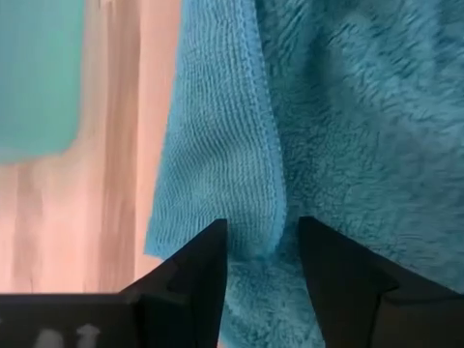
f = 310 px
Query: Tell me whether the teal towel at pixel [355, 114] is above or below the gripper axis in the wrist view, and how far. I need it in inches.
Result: Shift 1.6 in up to line up.
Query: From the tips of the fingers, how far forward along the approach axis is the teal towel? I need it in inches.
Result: 0.3 in in the pointing direction.
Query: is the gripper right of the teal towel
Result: No.
